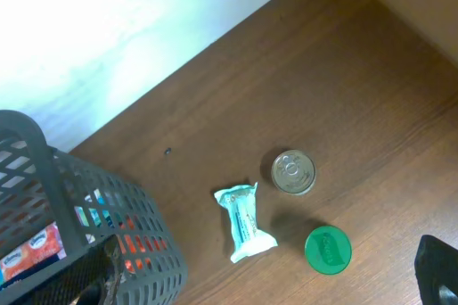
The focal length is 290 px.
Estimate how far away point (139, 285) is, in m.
0.320
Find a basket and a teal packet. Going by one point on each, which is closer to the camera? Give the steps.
Basket: at (48, 188), depth ≈ 28.2 cm
Teal packet: at (254, 241), depth ≈ 45.6 cm
Compare the depths: 28.2 < 45.6
Answer: basket
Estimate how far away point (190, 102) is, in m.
0.601
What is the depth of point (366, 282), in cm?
45.7
